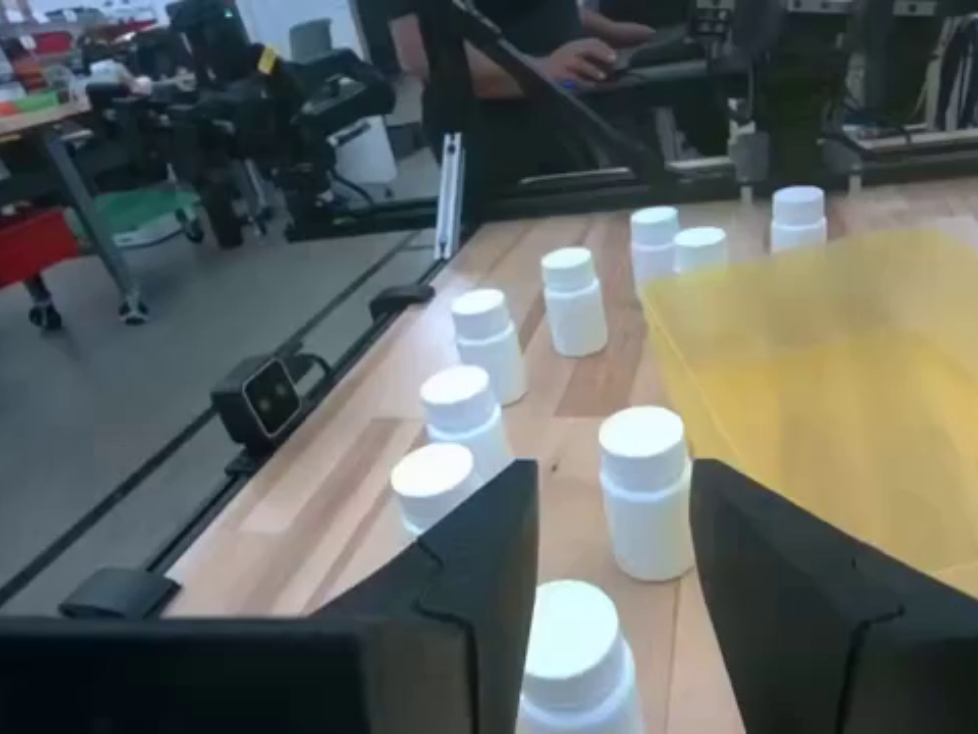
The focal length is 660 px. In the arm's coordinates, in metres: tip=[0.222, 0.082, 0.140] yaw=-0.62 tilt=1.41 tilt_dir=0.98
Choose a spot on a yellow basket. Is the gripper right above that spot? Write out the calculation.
Yellow basket: at (960, 414)
Spot straight below the gripper: below the image
Error right in the image ≈ 0.185 m
Error up in the image ≈ 0.209 m
Image right, in the arm's axes = (cos(yaw), sin(yaw)) = (cos(-0.62), sin(-0.62)) = (0.814, -0.581)
Image up, in the arm's axes = (-sin(yaw), cos(yaw)) = (0.581, 0.814)
Move = error right × image right + error up × image up = 0.185 × (0.814, -0.581) + 0.209 × (0.581, 0.814) = (0.272, 0.063) m
Goal = tip + move = (0.222, 0.082) + (0.272, 0.063) = (0.494, 0.145) m
Length of the move = √(0.272² + 0.063²) = 0.279 m
Lined up (within 0.02 m)? 0.279 ≥ 0.02, so no
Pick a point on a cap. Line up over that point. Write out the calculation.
Cap: at (642, 431)
Spot straight below the gripper: below the image
Error right in the image ≈ 0.013 m
Error up in the image ≈ 0.141 m
Image right, in the arm's axes = (cos(yaw), sin(yaw)) = (cos(-0.62), sin(-0.62)) = (0.814, -0.581)
Image up, in the arm's axes = (-sin(yaw), cos(yaw)) = (0.581, 0.814)
Move = error right × image right + error up × image up = 0.013 × (0.814, -0.581) + 0.141 × (0.581, 0.814) = (0.093, 0.107) m
Goal = tip + move = (0.222, 0.082) + (0.093, 0.107) = (0.315, 0.189) m
Length of the move = √(0.093² + 0.107²) = 0.142 m
Lined up before moving (within 0.02 m)? 0.142 ≥ 0.02, so no
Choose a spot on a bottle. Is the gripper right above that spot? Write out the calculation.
Bottle: at (575, 302)
Spot straight below the gripper: below the image
Error right in the image ≈ -0.015 m
Error up in the image ≈ 0.336 m
Image right, in the arm's axes = (cos(yaw), sin(yaw)) = (cos(-0.62), sin(-0.62)) = (0.814, -0.581)
Image up, in the arm's axes = (-sin(yaw), cos(yaw)) = (0.581, 0.814)
Move = error right × image right + error up × image up = -0.015 × (0.814, -0.581) + 0.336 × (0.581, 0.814) = (0.183, 0.282) m
Goal = tip + move = (0.222, 0.082) + (0.183, 0.282) = (0.405, 0.364) m
Length of the move = √(0.183² + 0.282²) = 0.336 m
Lined up (within 0.02 m)? 0.336 ≥ 0.02, so no
